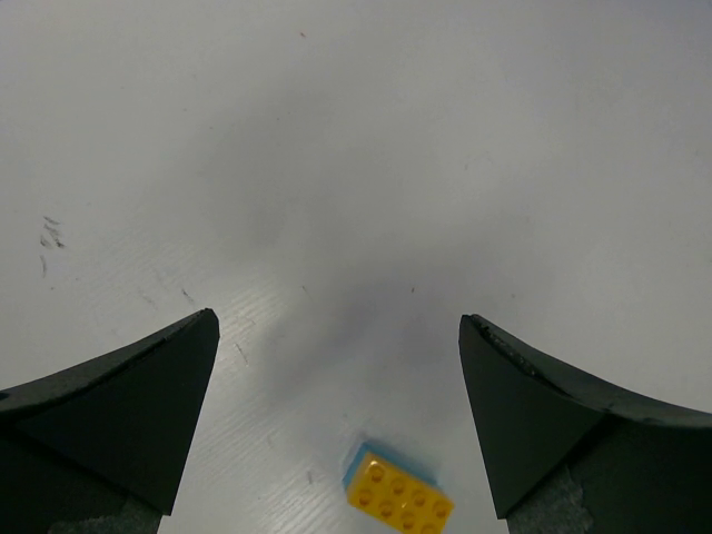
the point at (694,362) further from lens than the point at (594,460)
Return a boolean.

true

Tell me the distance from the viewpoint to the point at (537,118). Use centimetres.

36.1 centimetres

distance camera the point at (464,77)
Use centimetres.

35.8 centimetres

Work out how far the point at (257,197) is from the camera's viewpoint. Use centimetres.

32.8 centimetres

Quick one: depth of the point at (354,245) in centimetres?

33.1 centimetres

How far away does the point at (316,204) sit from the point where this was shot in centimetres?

33.2 centimetres

